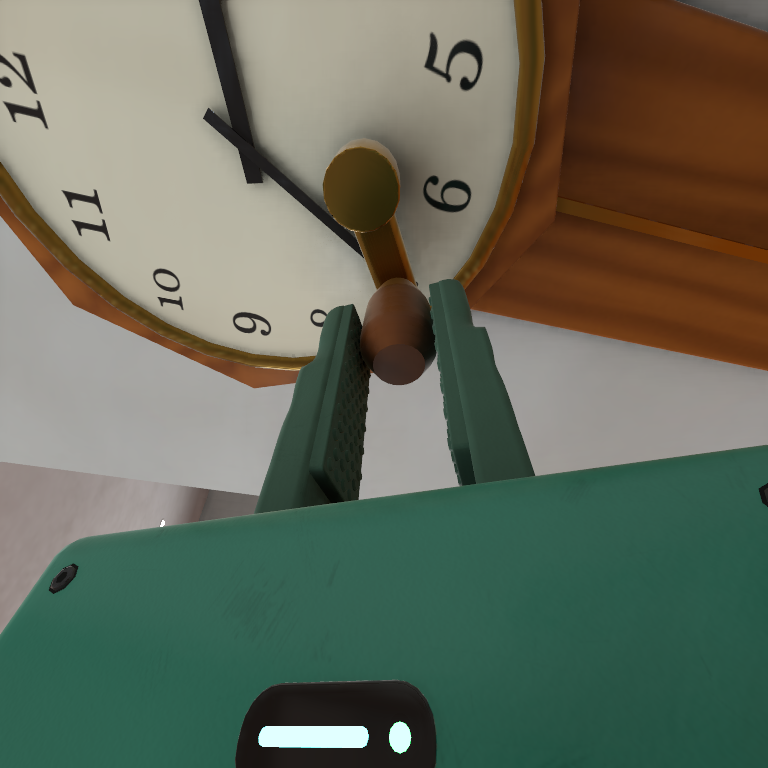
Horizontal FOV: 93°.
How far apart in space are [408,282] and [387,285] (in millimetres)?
10

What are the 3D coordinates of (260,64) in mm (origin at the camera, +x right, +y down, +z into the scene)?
(-41, -106, 121)

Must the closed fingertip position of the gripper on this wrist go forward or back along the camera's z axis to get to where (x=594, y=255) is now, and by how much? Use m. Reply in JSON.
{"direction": "forward", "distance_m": 0.083}

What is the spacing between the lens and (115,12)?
114mm

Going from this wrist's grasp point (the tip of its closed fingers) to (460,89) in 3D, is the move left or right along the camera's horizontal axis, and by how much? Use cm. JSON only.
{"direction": "right", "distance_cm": 2.0}

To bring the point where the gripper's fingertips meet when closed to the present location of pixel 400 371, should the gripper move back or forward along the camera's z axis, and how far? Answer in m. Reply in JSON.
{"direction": "back", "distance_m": 0.029}

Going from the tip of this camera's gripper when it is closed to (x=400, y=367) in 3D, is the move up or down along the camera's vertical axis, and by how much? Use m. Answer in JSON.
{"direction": "down", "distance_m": 0.027}

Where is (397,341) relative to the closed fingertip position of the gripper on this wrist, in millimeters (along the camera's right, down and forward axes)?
(-2, 20, -35)

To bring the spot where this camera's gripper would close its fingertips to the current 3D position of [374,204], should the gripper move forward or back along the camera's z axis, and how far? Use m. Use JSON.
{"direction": "back", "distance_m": 0.019}

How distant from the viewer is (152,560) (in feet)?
0.177

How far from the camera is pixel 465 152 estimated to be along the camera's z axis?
13.6 cm

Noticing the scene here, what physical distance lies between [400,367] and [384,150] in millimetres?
74

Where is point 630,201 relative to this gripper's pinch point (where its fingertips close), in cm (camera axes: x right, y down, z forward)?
(13.3, -7.0, 6.3)

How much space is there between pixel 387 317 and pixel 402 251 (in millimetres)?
39

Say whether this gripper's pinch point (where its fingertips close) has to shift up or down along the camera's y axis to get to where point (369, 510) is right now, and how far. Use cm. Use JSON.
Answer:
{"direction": "down", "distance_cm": 5.0}

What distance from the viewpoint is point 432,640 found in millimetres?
37

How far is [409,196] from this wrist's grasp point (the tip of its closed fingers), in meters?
0.043

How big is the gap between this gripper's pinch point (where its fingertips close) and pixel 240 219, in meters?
0.076

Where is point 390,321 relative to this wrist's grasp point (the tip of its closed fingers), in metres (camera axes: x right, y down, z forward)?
(-0.004, 0.014, -0.033)

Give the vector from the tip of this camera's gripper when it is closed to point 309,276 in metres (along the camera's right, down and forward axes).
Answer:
(-0.040, -0.018, 0.027)
